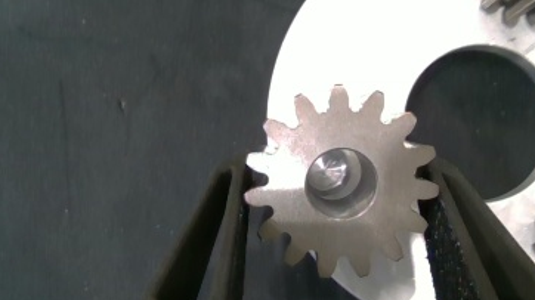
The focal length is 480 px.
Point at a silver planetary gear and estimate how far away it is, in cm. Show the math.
Location: (343, 189)
Edges: (341, 87), (341, 257)
Span in the image = 257 - 87 = 170 px
Real span ≈ 3.7 cm
Distance from the camera = focal length * real span / span in the image = 480 * 3.7 / 170 = 10.4 cm
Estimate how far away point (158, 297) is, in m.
0.079
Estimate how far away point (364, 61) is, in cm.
15.1
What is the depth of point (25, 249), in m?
0.162
